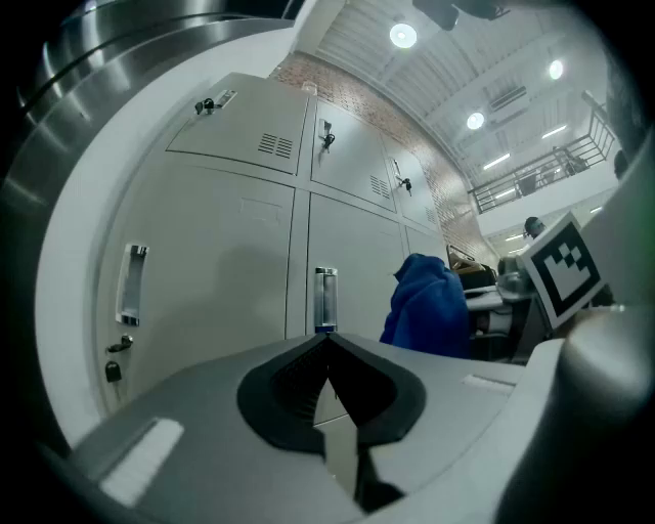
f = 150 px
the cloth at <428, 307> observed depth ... 4.6 inches
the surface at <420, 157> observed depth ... 94.4 inches
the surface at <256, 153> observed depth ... 9.7 inches
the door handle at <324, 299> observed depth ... 9.7 inches
